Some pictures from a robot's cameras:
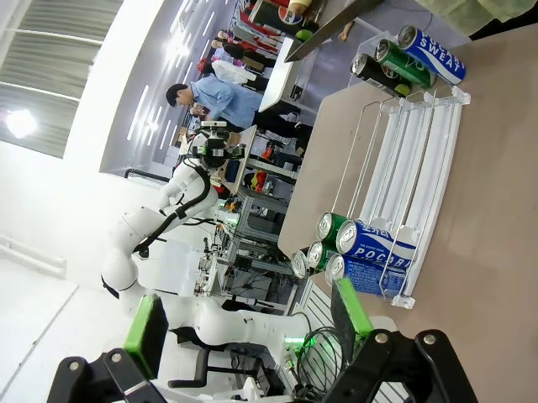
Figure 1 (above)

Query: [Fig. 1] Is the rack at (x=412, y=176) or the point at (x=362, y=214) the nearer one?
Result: The rack at (x=412, y=176) sits closer.
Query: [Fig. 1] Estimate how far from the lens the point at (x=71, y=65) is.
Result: About 351 centimeters.
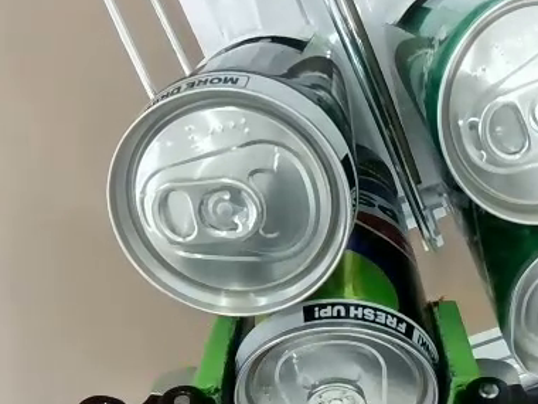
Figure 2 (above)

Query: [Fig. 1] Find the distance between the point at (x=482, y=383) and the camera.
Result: Somewhere near 30 centimeters.
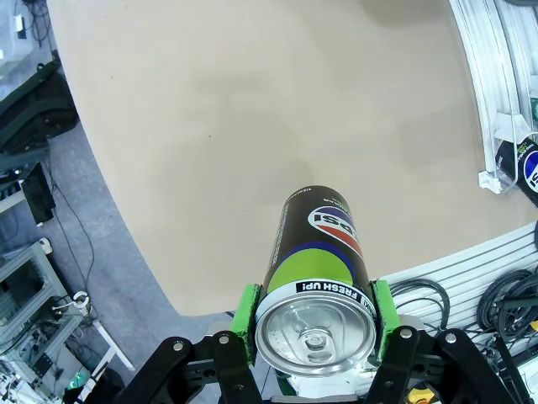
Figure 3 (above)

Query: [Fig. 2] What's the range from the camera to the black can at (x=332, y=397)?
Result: Looks like 12 centimeters.
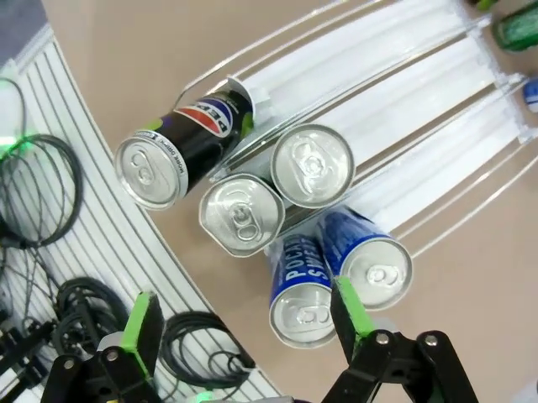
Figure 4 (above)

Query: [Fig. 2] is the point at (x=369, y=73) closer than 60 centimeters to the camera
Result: yes
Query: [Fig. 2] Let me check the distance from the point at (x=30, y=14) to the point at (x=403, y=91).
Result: Somewhere around 20 centimeters.
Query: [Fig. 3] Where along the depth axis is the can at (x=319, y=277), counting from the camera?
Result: It's 12 centimeters away.
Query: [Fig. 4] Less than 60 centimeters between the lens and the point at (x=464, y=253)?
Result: yes
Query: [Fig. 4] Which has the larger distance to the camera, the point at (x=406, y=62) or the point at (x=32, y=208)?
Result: The point at (x=32, y=208) is the farther one.
